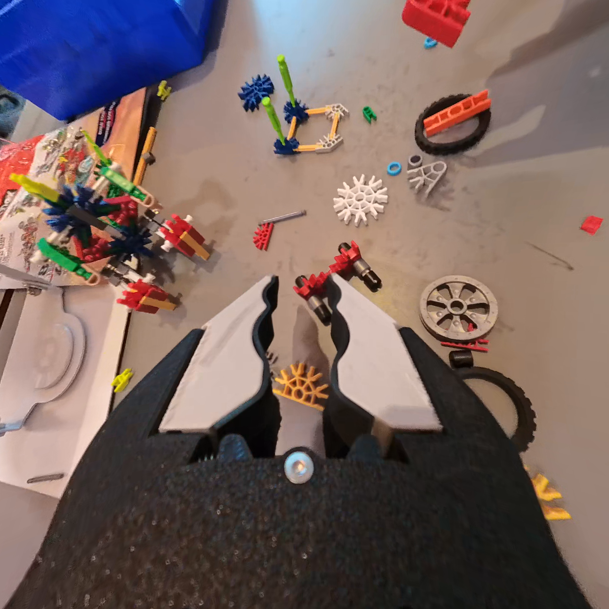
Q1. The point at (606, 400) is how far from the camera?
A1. around 120 millimeters

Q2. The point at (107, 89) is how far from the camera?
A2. around 332 millimeters

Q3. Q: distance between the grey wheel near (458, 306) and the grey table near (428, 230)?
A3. around 53 millimeters

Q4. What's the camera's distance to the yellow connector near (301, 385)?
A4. around 166 millimeters

